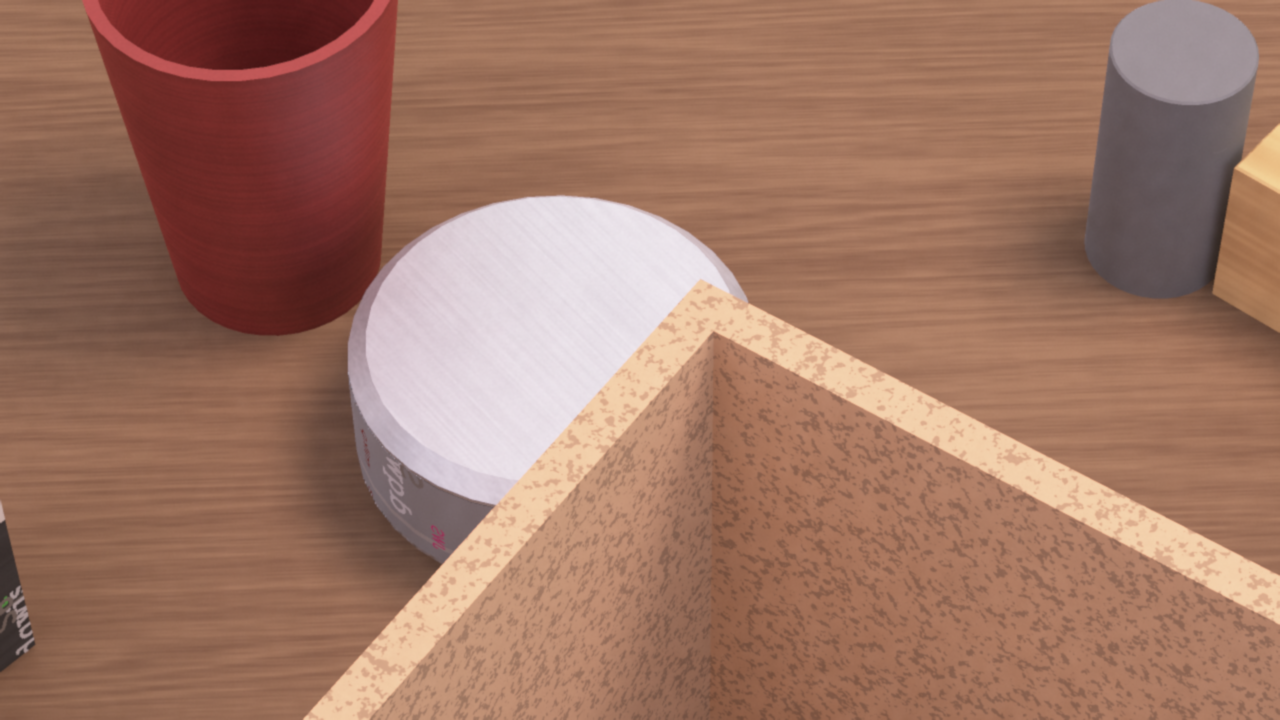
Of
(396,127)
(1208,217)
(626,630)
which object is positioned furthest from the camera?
(396,127)

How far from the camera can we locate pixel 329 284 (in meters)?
0.771

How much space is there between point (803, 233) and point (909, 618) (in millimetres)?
295

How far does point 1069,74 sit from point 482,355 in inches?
6.99

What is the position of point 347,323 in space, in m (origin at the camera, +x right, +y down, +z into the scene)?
(-0.064, -0.008, 0.782)

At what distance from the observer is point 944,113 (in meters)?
0.821

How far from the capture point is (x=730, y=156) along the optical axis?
81.3cm

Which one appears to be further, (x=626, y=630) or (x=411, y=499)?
(x=411, y=499)

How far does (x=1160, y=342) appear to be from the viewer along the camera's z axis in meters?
0.776

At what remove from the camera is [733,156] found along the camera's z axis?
813mm

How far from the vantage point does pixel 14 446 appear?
761mm

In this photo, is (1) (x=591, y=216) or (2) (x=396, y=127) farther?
(2) (x=396, y=127)

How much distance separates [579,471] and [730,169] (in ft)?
1.118

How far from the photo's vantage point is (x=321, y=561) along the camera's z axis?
0.741 meters

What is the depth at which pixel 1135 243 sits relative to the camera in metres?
0.772

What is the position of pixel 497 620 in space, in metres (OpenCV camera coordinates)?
(-0.019, 0.035, 0.472)

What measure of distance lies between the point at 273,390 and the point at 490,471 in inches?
3.10
